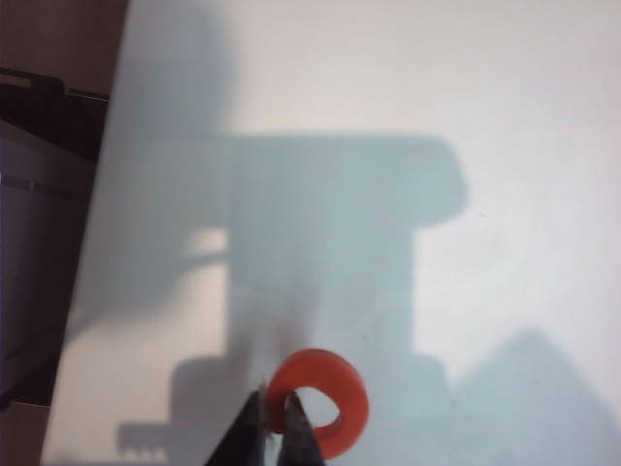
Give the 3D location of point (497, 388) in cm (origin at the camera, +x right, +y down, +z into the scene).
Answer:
(5.2, 4.6, 12.8)

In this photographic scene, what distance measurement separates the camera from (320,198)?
0.126 m

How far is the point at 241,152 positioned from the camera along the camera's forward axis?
12.5 cm

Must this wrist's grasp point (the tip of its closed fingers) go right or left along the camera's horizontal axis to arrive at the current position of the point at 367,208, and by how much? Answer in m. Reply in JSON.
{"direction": "right", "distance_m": 0.024}

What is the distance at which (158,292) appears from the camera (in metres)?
0.125

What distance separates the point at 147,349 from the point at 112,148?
57 mm

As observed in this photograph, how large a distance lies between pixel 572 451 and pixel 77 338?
5.76 inches

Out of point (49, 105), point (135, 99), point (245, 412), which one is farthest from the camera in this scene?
point (49, 105)

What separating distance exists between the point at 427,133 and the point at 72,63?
1027mm

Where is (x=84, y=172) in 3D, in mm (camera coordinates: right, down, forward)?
(-338, -87, 649)

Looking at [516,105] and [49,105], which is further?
[49,105]

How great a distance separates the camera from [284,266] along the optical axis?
0.126m

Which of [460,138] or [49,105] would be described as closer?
[460,138]

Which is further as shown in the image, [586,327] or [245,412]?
[586,327]

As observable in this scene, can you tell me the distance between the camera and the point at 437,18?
0.414 ft

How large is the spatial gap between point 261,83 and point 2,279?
19.50 inches

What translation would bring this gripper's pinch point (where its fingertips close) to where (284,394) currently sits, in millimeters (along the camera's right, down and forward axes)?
(2, -2, -1)

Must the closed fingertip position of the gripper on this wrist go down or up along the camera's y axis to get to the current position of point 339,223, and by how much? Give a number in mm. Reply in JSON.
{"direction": "up", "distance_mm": 39}

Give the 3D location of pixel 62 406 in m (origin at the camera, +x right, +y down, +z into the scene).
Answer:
(-0.071, 0.049, 0.124)

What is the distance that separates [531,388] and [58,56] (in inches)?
42.90

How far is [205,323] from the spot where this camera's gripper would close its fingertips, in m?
0.039

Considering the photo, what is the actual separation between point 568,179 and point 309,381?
0.309ft

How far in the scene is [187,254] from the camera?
125 millimetres

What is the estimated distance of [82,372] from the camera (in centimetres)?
12.4

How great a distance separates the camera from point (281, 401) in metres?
0.095

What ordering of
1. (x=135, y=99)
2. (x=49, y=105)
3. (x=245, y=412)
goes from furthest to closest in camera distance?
(x=49, y=105)
(x=135, y=99)
(x=245, y=412)

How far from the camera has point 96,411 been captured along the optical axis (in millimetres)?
124
